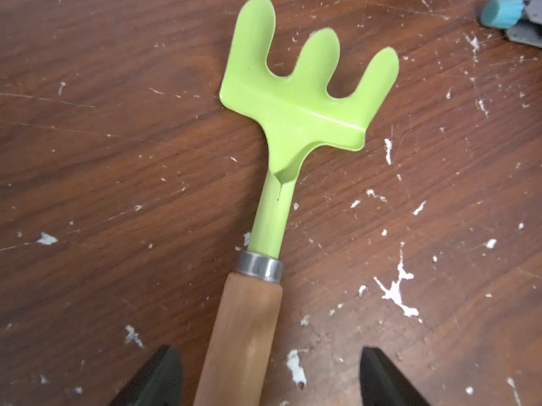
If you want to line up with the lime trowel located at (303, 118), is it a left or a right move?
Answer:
right
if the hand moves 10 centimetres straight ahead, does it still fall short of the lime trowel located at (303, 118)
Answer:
no
